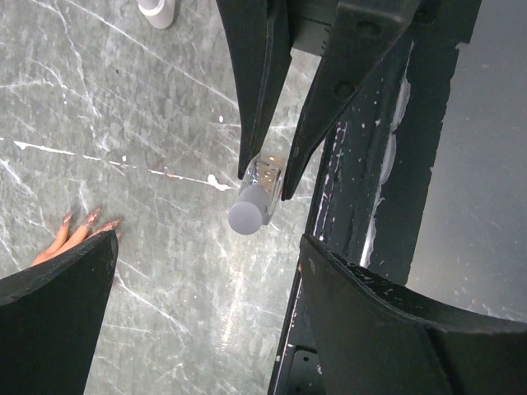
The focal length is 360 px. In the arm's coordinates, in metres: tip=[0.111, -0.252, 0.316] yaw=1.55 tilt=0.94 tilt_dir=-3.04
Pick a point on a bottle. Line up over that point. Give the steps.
Bottle: at (251, 210)
Spot straight below the gripper: (260, 225)
Offset right in the picture ≈ 0.017 m (measured parallel to the ground, though from here the point appears left of the landing spot)
Offset up in the picture ≈ 0.013 m
Picture right, in the arm's axes = (cos(yaw), sin(yaw)) = (cos(1.55), sin(1.55)) = (0.021, 1.000)
Picture up, in the arm's axes = (-sin(yaw), cos(yaw)) = (-1.000, 0.021)
Move = offset right × picture right + offset up × picture up = 0.017 × (0.021, 1.000) + 0.013 × (-1.000, 0.021) = (-0.013, 0.017) m
Goal = tip + move = (0.111, -0.252) + (-0.013, 0.017) = (0.098, -0.235) m
Distance to move = √((-0.013)² + 0.017²) = 0.021 m
Lined up before moving (within 0.02 m)? 0.021 ≥ 0.02, so no
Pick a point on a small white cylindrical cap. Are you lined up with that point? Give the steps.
Small white cylindrical cap: at (161, 20)
Spot straight below the gripper: (260, 225)
Offset right in the picture ≈ -0.123 m
Offset up in the picture ≈ 0.257 m
Picture right, in the arm's axes = (cos(yaw), sin(yaw)) = (cos(1.55), sin(1.55)) = (0.021, 1.000)
Picture up, in the arm's axes = (-sin(yaw), cos(yaw)) = (-1.000, 0.021)
Move = offset right × picture right + offset up × picture up = -0.123 × (0.021, 1.000) + 0.257 × (-1.000, 0.021) = (-0.260, -0.118) m
Goal = tip + move = (0.111, -0.252) + (-0.260, -0.118) = (-0.149, -0.370) m
Distance to move = √((-0.260)² + (-0.118)²) = 0.286 m
Lined up (within 0.02 m)? 0.286 ≥ 0.02, so no
